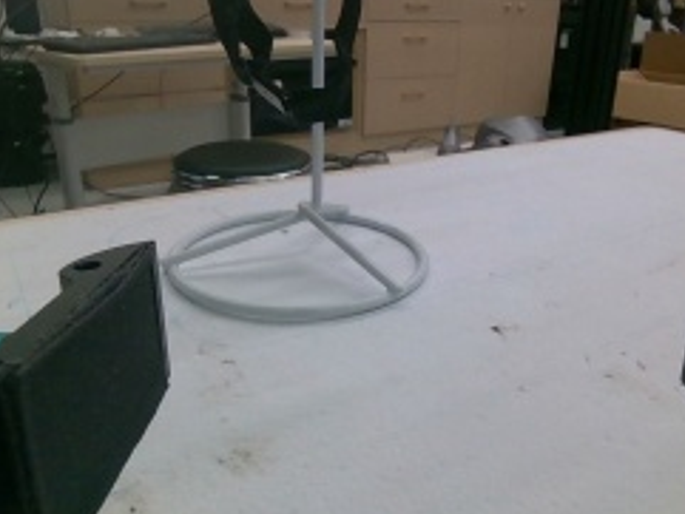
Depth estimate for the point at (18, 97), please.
2.43 metres.

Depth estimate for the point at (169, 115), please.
1.91 metres.

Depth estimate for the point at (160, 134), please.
1.91 metres.

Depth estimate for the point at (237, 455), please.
0.20 metres.

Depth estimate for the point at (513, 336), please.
0.26 metres.

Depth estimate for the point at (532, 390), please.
0.23 metres.

